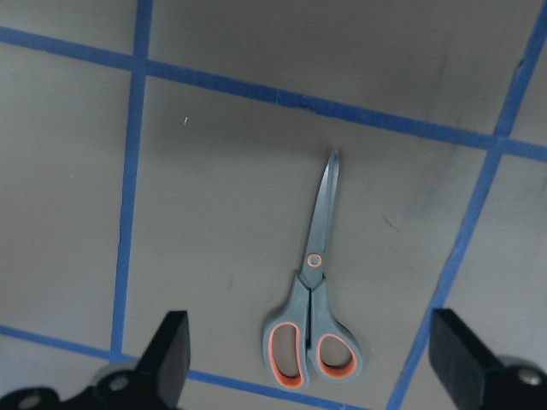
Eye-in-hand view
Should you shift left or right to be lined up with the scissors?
right
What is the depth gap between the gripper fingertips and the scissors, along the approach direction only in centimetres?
13.7
